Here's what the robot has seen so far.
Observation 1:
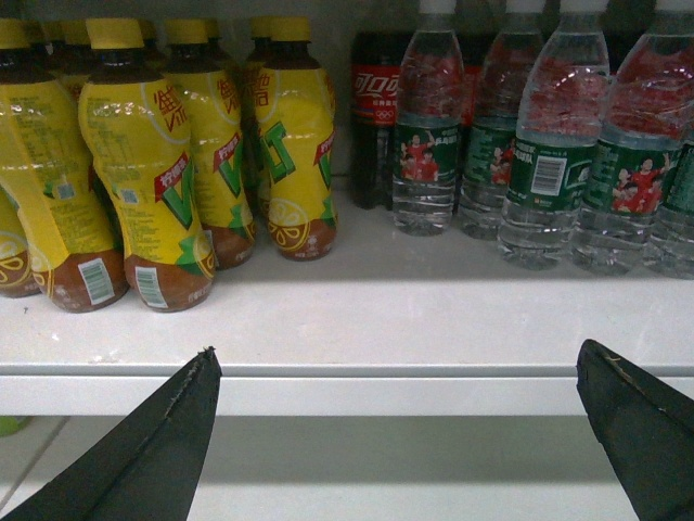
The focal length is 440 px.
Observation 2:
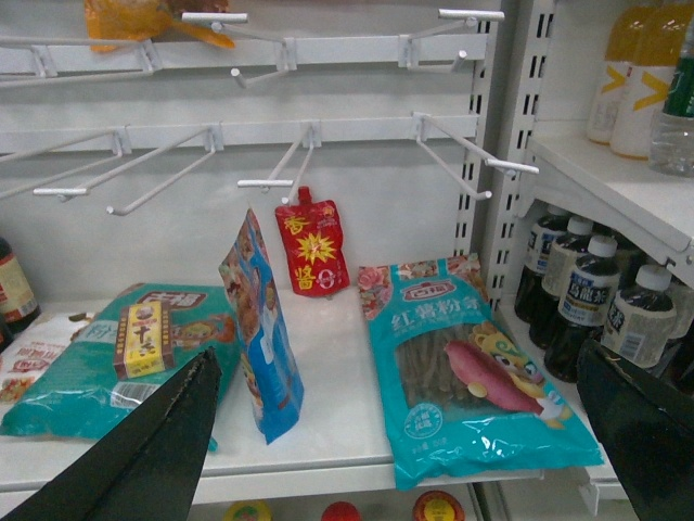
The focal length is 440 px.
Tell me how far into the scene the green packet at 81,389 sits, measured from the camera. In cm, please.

45.8

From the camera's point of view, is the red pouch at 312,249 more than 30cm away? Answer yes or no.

yes

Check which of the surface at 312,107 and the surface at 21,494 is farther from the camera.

surface at 312,107

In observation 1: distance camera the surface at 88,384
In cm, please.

29.7

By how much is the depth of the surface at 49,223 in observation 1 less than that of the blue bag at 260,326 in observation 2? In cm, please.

9.5

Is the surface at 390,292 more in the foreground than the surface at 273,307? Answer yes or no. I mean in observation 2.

no

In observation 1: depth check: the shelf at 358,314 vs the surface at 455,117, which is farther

surface at 455,117

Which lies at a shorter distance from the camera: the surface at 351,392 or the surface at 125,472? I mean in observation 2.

surface at 125,472

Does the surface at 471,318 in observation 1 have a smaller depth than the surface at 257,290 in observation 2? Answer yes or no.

yes

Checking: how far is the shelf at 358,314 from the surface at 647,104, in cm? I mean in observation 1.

27.5

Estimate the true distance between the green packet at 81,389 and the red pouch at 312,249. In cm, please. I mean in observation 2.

35.7

